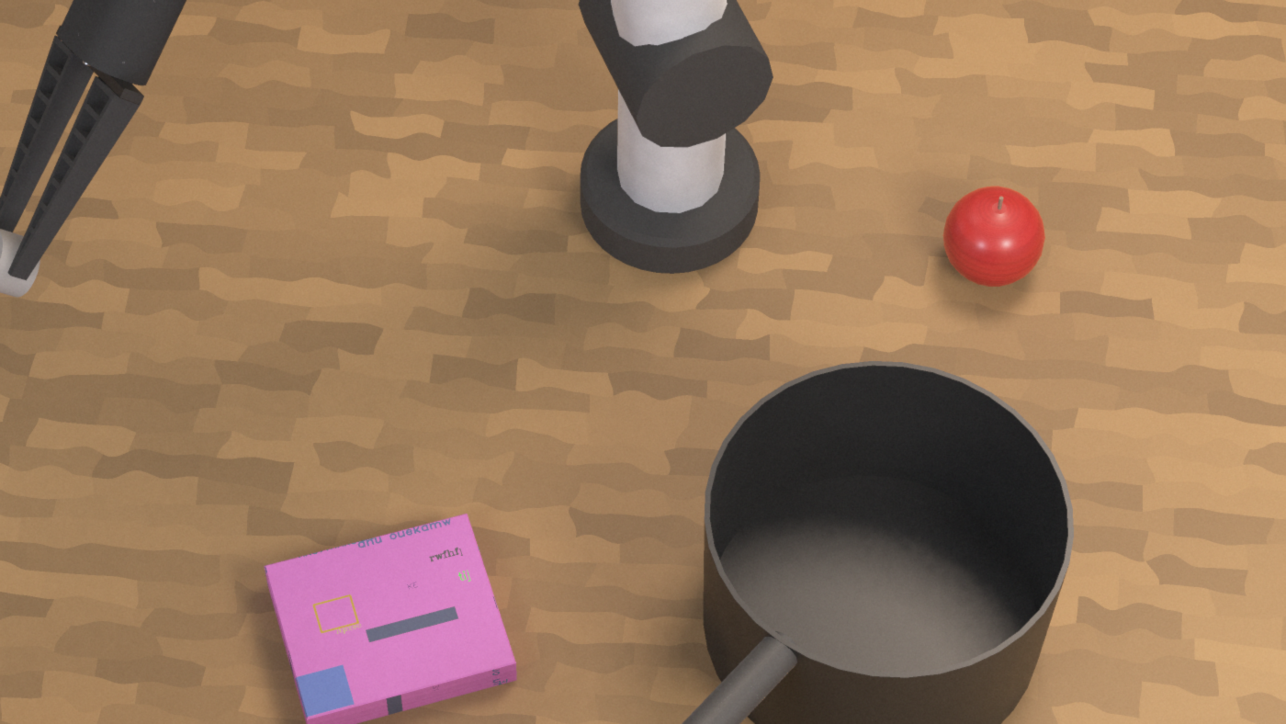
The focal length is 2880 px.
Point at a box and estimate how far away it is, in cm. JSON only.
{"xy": [390, 623], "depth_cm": 162.0}
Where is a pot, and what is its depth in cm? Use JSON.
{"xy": [880, 552], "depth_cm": 167.1}
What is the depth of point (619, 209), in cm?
177.0
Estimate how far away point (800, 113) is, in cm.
186.1
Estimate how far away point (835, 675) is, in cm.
151.0
